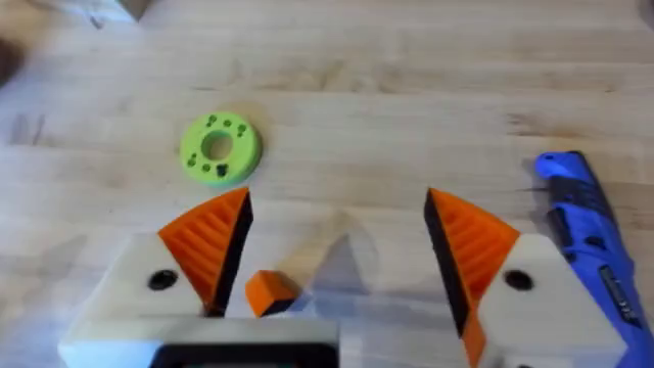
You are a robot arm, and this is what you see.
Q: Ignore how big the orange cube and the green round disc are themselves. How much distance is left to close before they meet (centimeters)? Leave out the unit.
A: 10
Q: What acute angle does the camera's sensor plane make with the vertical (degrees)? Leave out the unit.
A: 72
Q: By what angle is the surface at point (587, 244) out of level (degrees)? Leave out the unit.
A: 18
